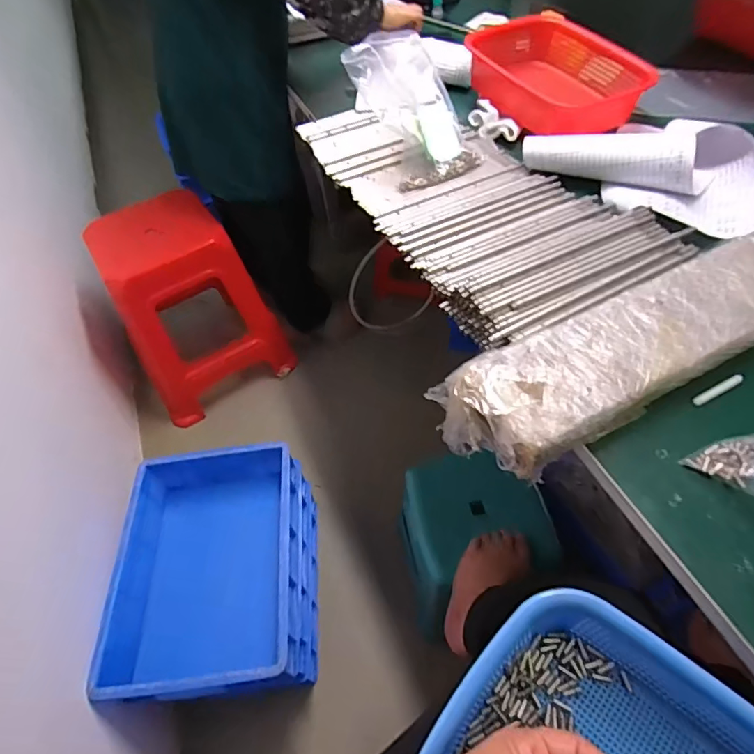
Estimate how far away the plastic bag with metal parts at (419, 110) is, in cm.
72.6
